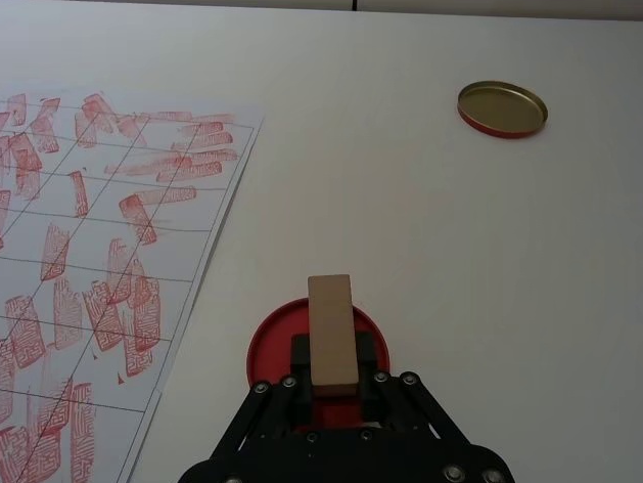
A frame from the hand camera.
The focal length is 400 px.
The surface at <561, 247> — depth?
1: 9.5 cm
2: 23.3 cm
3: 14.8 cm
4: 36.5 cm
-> 2
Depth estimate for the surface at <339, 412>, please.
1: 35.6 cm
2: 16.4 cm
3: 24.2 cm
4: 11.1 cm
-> 2
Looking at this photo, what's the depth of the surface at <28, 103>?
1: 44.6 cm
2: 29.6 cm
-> 2
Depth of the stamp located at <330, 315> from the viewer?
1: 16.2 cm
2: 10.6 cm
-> 1
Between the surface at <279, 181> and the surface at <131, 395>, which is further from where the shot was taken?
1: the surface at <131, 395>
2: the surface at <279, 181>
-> 2
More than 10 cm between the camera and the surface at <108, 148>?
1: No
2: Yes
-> 2
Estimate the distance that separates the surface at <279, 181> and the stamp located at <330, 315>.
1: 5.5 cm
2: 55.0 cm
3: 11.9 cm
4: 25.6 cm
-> 3
